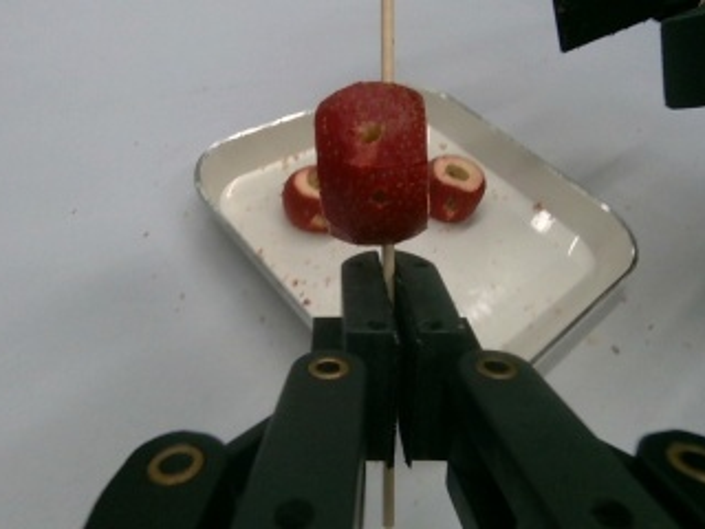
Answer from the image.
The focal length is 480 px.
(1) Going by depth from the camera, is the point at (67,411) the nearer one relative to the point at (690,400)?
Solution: yes
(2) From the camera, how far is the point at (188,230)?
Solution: About 19.5 cm.
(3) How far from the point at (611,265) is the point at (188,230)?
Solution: Approximately 18.2 cm.
